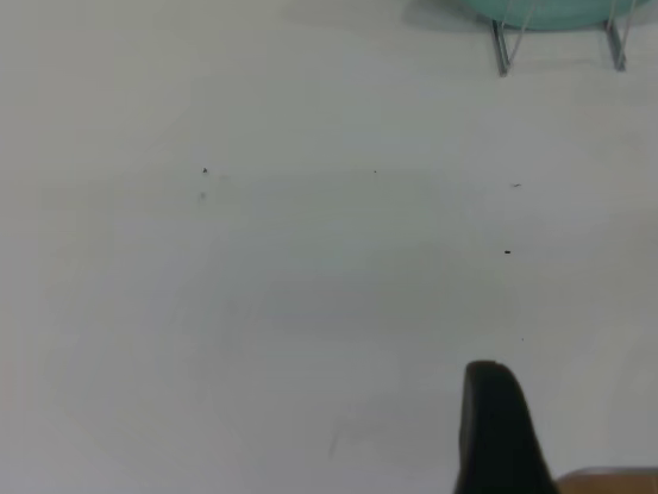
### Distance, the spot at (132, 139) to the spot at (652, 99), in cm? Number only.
37.0

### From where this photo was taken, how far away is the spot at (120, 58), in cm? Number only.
56.5

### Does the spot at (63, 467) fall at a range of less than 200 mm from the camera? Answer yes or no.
No.

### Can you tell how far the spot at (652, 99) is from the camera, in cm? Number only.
51.1

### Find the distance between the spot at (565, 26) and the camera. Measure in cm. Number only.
54.2

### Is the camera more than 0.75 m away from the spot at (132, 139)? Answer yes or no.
No.

